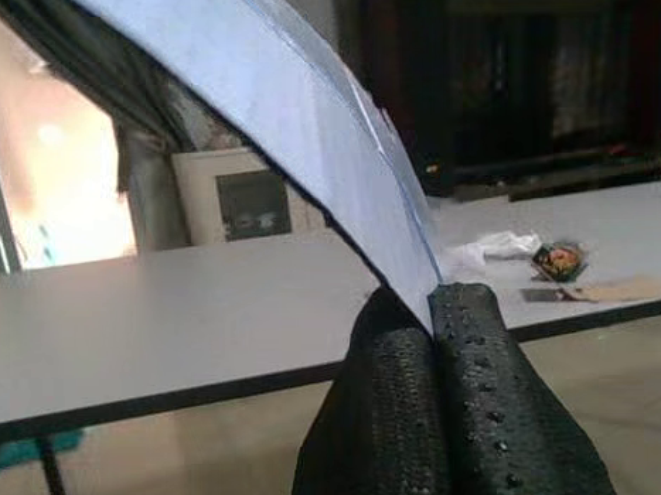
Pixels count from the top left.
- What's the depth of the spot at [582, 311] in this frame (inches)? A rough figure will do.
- It's roughly 23 inches from the lens.
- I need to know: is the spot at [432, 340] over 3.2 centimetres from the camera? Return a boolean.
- True
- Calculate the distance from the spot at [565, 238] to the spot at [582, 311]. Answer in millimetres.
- Roughly 332 millimetres.
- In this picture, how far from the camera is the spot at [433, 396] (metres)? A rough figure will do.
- It's roughly 0.07 metres from the lens.
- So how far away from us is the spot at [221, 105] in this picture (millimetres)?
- Roughly 65 millimetres.
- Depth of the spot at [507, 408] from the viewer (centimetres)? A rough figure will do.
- It's about 6 centimetres away.
